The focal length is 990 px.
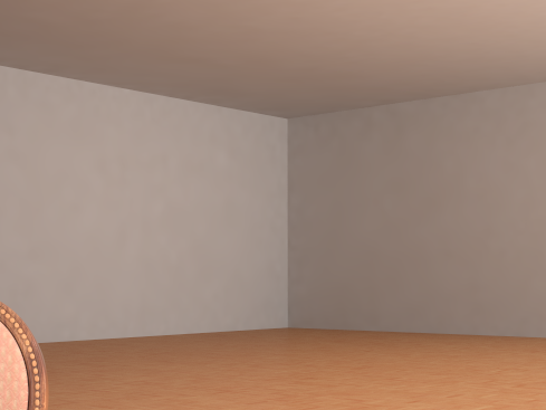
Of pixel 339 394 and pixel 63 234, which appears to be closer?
pixel 339 394

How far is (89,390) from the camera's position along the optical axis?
8.20 m

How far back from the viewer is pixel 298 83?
1586 centimetres

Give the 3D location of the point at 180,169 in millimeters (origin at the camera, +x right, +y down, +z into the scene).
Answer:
(-1581, -605, 16915)

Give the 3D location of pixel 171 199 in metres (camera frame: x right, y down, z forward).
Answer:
(-1.72, -0.09, 16.71)

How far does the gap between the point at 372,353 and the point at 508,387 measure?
3.89m

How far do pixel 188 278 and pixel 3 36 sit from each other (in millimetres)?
5926

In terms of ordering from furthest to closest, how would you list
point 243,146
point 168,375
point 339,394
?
point 243,146, point 168,375, point 339,394

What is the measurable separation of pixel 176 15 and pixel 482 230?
723 centimetres

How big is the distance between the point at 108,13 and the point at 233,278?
288 inches

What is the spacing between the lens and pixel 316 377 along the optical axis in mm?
9457

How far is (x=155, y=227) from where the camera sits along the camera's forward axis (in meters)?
16.4

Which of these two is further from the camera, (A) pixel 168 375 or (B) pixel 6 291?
(B) pixel 6 291

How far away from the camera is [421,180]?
17421 millimetres

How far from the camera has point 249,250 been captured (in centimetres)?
1824

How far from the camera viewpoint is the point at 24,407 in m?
1.71

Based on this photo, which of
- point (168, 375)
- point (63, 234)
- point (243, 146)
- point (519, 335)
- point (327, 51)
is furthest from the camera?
point (243, 146)

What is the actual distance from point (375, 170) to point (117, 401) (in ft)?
36.6

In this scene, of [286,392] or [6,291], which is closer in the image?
[286,392]

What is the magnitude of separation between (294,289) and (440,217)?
3.34 meters

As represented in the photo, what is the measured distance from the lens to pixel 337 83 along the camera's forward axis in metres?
15.9

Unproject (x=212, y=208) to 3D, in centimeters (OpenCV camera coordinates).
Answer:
(-107, 6, 1750)

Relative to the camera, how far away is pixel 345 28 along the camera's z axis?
12507 mm
